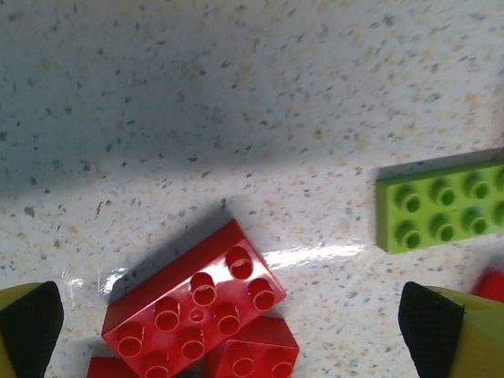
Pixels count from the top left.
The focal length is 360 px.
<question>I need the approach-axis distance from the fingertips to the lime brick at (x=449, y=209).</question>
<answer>0.06 m</answer>
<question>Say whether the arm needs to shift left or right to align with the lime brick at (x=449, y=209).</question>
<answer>right</answer>
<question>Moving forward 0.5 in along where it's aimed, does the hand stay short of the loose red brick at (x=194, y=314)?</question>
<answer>yes</answer>
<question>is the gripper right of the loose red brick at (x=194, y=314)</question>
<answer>yes</answer>
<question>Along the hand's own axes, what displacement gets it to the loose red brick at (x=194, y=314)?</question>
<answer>0.01 m left, then 0.03 m down, then 0.03 m forward</answer>
